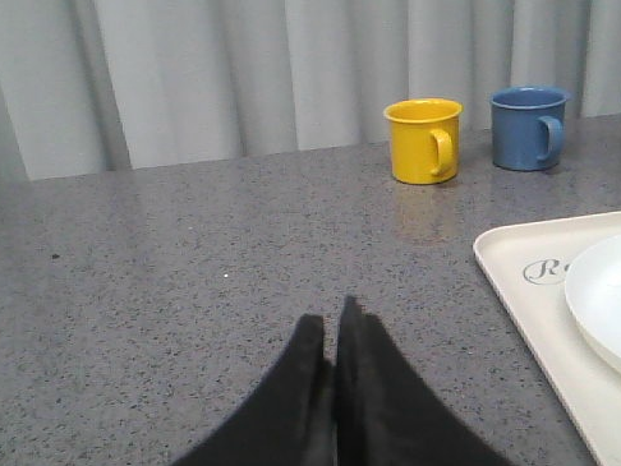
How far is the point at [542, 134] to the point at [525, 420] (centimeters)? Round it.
Approx. 35 centimeters.
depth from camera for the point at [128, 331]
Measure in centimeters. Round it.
Approx. 44 centimeters.
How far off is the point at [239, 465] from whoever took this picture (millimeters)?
Approx. 68 millimeters.
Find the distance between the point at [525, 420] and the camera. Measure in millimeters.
Approx. 318 millimeters.
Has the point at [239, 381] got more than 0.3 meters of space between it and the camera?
Yes.
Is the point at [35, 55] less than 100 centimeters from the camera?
Yes.
